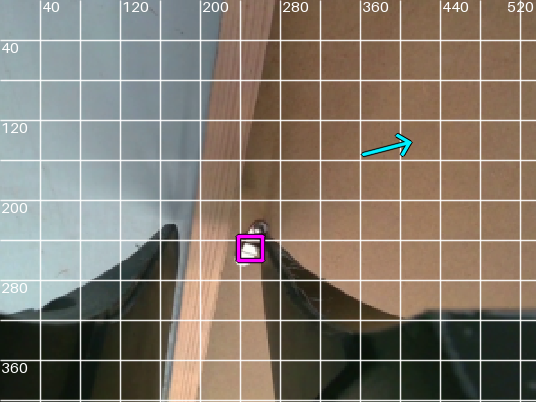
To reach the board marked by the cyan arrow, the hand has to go right.
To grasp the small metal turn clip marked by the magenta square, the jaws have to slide right.
